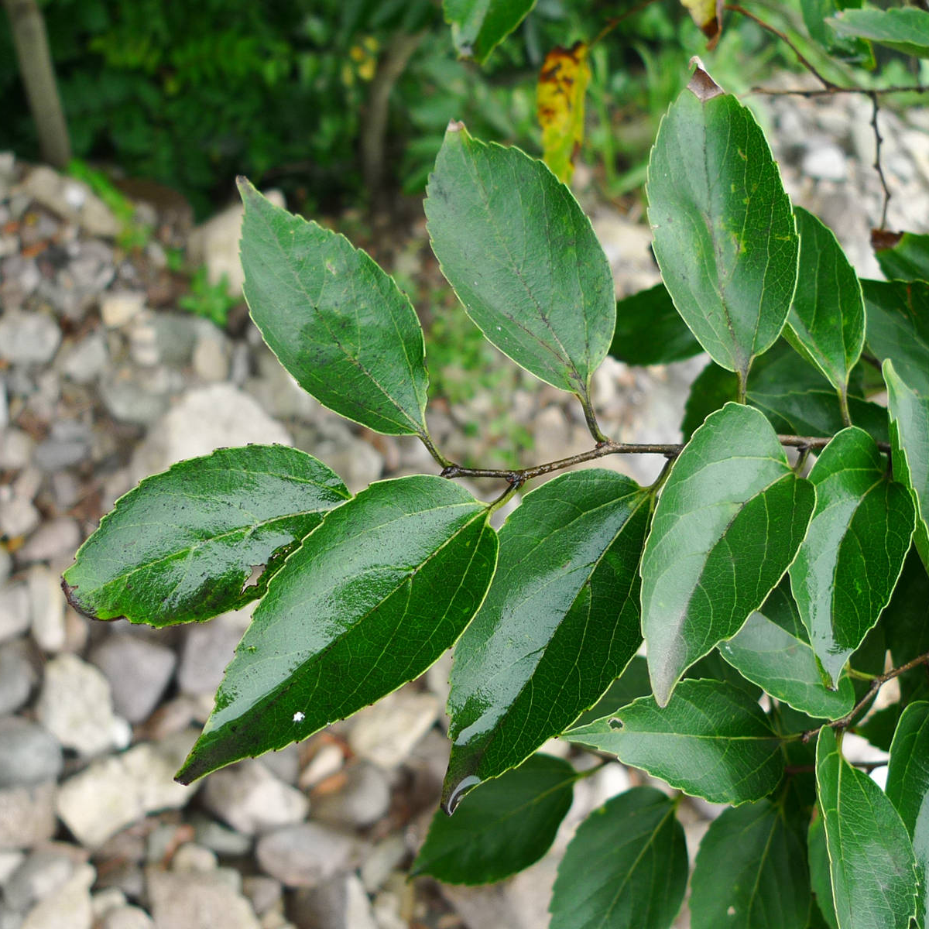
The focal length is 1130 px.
As the crow flies, the thin twig at (921, 659) to the yellowing leaf at (563, 106) is 29.8 cm.
Side to side, the width of the green leaf at (549, 623) is about 3.4 cm.
Judging from the image, the green leaf at (549, 623) is about 7.8 cm long.
